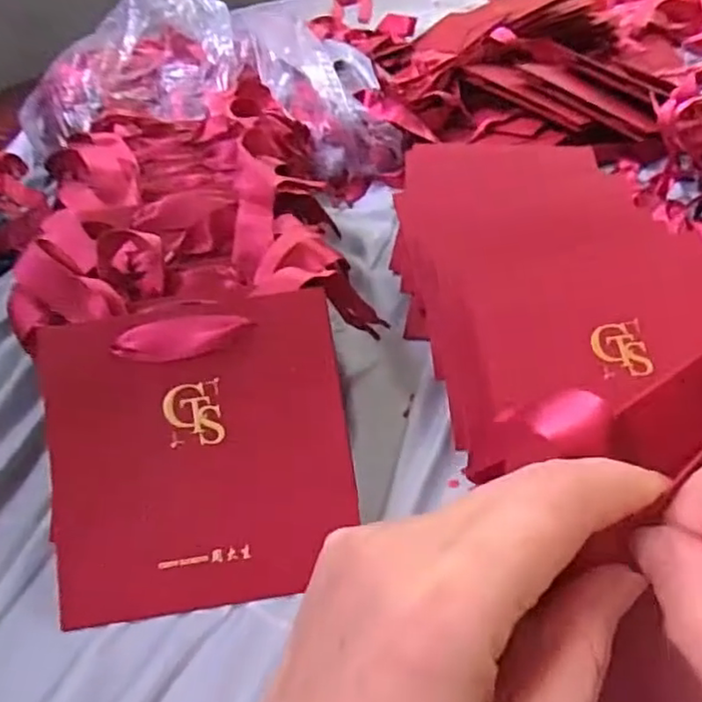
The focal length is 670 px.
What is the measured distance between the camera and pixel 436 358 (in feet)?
1.26

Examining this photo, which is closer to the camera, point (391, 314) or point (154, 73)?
point (391, 314)

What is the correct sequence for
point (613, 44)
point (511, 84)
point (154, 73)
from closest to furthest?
point (511, 84), point (154, 73), point (613, 44)

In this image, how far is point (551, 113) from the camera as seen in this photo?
0.58m

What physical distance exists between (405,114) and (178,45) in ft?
0.85

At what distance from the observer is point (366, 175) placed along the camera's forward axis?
1.984ft

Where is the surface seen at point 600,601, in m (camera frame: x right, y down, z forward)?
(0.061, 0.061, 0.163)

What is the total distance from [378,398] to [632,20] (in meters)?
0.66

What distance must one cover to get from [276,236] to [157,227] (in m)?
0.09

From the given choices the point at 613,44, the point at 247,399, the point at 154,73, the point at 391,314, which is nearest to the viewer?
the point at 247,399

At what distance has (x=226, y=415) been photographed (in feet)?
1.06

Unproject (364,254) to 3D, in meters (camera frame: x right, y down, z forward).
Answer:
(0.010, -0.073, 0.509)

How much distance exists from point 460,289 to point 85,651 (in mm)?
256

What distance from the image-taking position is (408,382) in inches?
16.37

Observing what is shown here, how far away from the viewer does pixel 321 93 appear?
58.4cm

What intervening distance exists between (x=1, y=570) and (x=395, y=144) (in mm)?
440

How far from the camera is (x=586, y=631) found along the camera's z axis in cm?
15.7

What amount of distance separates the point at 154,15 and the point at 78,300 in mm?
480

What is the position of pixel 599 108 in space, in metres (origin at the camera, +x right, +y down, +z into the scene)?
(0.210, -0.205, 0.567)

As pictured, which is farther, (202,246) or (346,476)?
(202,246)

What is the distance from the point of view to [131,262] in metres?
0.40

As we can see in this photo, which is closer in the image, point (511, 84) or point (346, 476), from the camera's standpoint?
point (346, 476)

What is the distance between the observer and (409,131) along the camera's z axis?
1.955 feet
